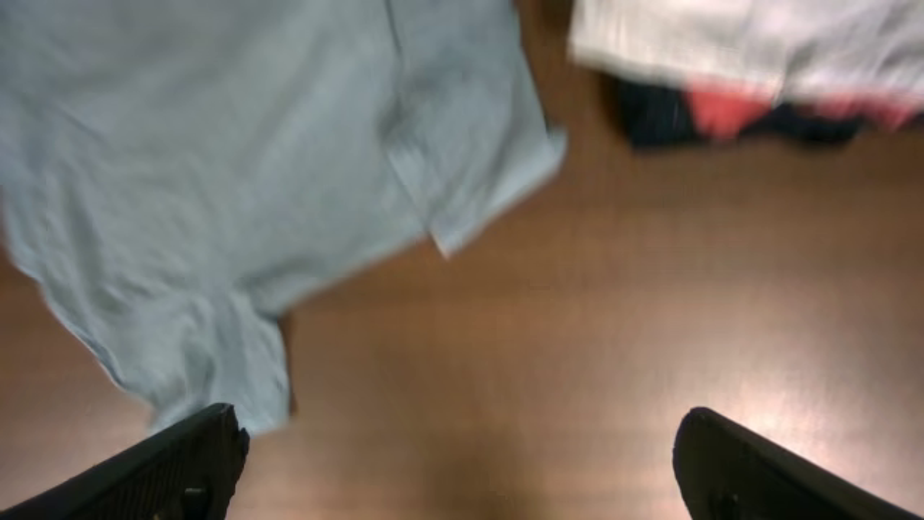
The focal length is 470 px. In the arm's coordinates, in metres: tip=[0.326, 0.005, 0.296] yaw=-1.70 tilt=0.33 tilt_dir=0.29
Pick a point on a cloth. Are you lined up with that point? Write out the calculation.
Cloth: pixel (249, 139)
Where the gripper would land: (509, 255)
Offset right in the image ≈ -0.236 m
Offset up in the image ≈ 0.099 m
Image right, in the arm's axes = (cos(yaw), sin(yaw)) = (cos(-1.70), sin(-1.70)) = (-0.129, -0.992)
Image up, in the arm's axes = (-sin(yaw), cos(yaw)) = (0.992, -0.129)
Move = offset right * image right + offset up * image up = -0.236 * (-0.129, -0.992) + 0.099 * (0.992, -0.129) = (0.129, 0.221) m
Goal = tip + move = (0.326, 0.005) + (0.129, 0.221) = (0.455, 0.226) m
Length of the move = sqrt(0.129^2 + 0.221^2) = 0.256 m
Lined up (within 0.02 m)? 0.256 >= 0.02, so no
